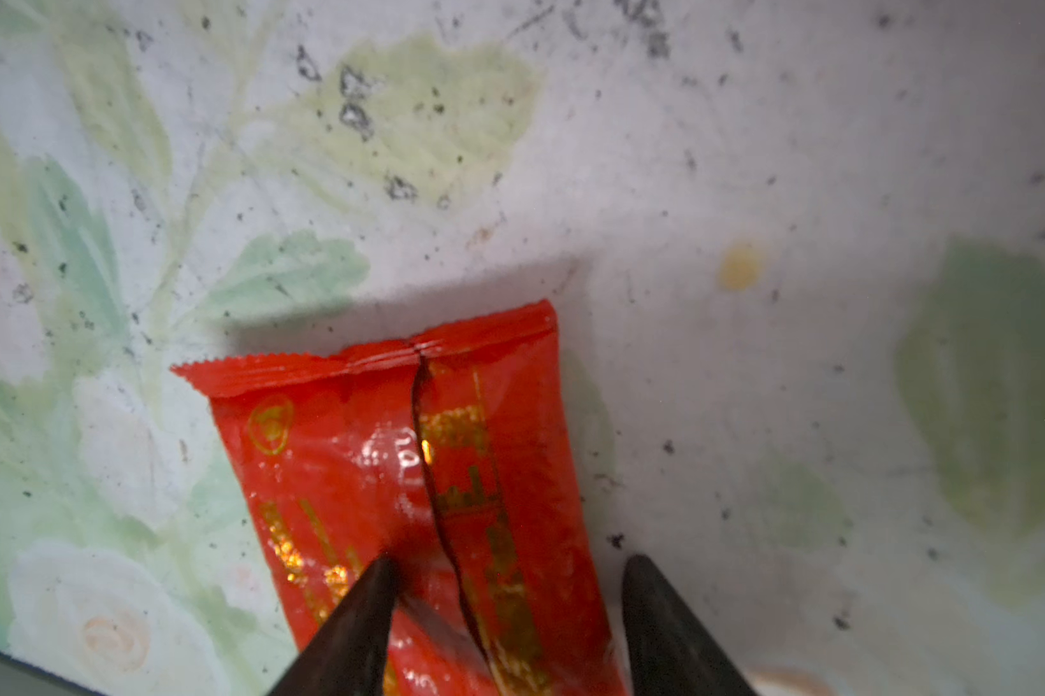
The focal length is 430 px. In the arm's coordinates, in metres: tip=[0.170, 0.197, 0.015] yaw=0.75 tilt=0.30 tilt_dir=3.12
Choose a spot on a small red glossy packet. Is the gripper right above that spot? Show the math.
Small red glossy packet: at (374, 460)
Where the gripper would land: (513, 575)
Gap right in the picture ~ -0.024 m
Gap up in the picture ~ 0.030 m
Picture right, in the arm's axes = (cos(yaw), sin(yaw)) = (cos(0.75), sin(0.75)) = (0.732, 0.682)
Picture up, in the arm's axes = (-sin(yaw), cos(yaw)) = (-0.682, 0.732)
Move = gap right * picture right + gap up * picture up = -0.024 * (0.732, 0.682) + 0.030 * (-0.682, 0.732) = (-0.038, 0.006) m
Goal = tip + move = (0.170, 0.197) + (-0.038, 0.006) = (0.132, 0.203) m
Length of the move = sqrt((-0.038)**2 + 0.006**2) = 0.038 m
Lined up (within 0.02 m)? 0.038 >= 0.02, so no
